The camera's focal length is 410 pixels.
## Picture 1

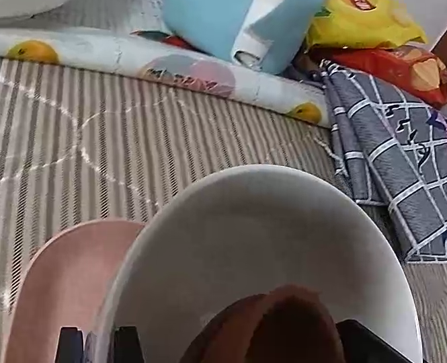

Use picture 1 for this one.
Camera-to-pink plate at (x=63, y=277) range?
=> 6.4 inches
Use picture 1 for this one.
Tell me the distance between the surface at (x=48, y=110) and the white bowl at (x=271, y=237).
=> 7.3 inches
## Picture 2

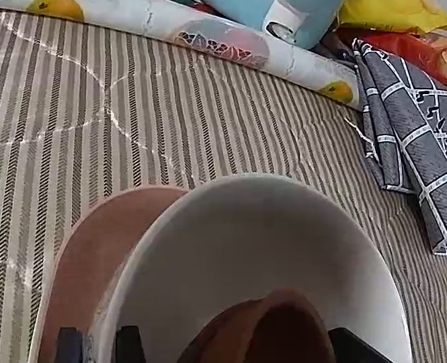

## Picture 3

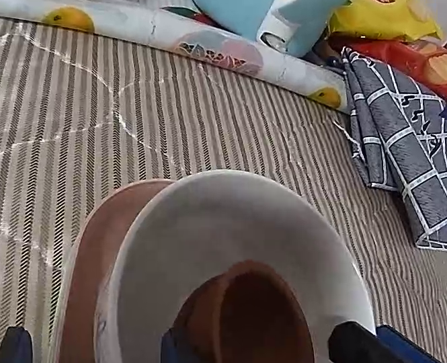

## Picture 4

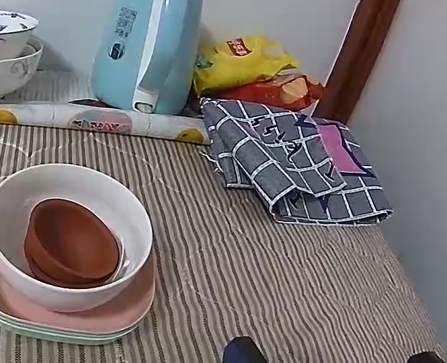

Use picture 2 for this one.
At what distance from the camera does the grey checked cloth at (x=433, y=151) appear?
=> 12.5 inches
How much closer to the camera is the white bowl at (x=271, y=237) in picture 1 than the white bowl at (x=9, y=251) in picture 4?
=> 3.9 inches
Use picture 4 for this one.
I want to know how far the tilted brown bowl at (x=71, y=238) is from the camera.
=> 11.2 inches
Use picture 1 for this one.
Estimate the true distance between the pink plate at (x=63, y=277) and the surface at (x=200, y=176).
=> 5.6 inches
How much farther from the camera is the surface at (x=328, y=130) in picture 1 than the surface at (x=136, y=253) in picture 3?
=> 11.3 inches
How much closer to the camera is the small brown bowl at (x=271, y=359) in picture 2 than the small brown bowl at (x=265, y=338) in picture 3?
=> 1.1 inches
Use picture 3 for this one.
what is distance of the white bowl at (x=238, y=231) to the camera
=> 6.7 inches
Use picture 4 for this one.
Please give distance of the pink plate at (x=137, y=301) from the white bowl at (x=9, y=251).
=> 3.9 inches
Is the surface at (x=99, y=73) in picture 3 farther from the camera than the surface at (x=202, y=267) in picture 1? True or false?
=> true
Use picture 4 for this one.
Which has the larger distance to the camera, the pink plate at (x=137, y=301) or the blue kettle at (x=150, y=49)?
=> the blue kettle
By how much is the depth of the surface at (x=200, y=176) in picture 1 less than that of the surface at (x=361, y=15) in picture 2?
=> 5.0 inches
